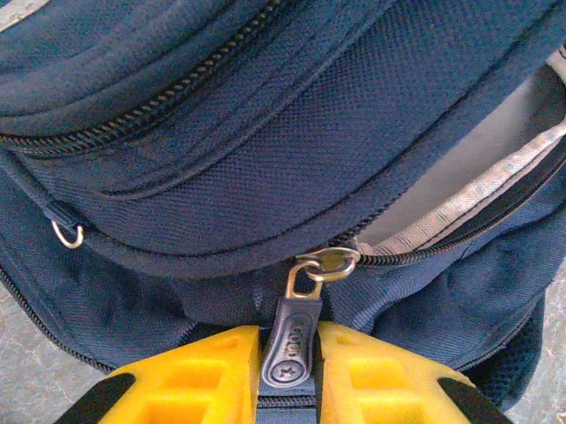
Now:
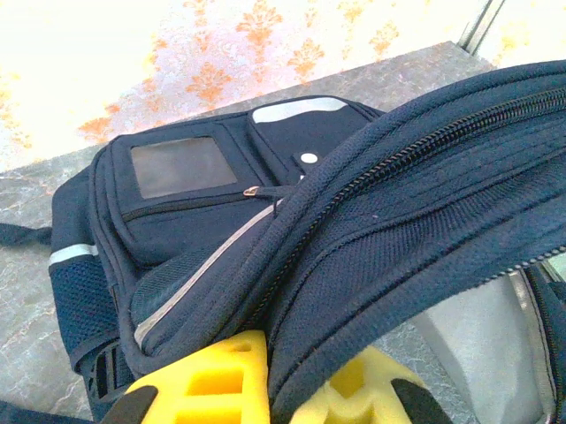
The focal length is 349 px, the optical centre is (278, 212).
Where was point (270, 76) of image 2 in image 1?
out of view
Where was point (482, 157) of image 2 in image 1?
moved
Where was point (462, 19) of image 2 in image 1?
out of view
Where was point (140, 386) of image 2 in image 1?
on the gripper
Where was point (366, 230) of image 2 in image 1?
moved
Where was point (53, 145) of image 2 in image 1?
out of view
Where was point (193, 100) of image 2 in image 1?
out of view
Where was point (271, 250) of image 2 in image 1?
moved
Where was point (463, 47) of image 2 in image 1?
out of view
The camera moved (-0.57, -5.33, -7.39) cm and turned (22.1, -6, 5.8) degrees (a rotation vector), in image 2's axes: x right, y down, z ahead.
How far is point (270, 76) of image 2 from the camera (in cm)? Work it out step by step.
Match in image 1: out of view, so can't triangulate
Estimated depth ≈ 47.3 cm
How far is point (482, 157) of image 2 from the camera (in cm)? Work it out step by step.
Match in image 1: it moved, so can't triangulate
Estimated depth ≈ 6.6 cm
